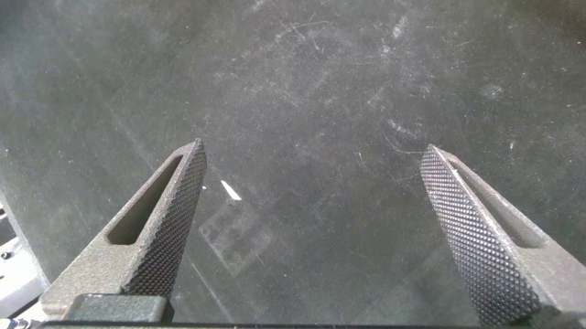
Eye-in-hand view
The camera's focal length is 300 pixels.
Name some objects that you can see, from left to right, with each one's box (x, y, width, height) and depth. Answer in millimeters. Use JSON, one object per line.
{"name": "silver metal part", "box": [40, 140, 166, 180], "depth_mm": 79}
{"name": "silver metal part", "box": [420, 145, 166, 180], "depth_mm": 75}

